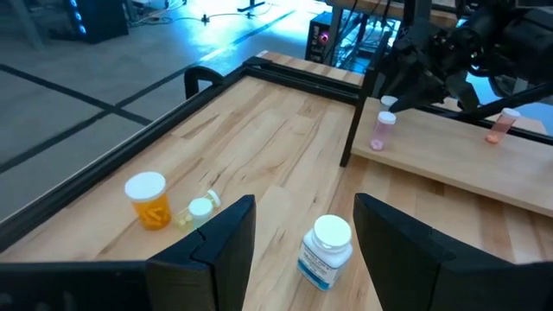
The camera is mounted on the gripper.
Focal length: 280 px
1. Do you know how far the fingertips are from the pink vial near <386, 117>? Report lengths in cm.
35.8 cm
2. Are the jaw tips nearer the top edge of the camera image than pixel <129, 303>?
yes
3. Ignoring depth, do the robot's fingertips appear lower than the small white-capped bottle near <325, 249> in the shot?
no
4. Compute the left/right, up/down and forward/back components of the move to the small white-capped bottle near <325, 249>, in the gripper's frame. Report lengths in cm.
3.5 cm right / 12.6 cm down / 13.6 cm forward
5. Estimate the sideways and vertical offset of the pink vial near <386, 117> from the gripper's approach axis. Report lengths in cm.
15.1 cm right / 3.2 cm down
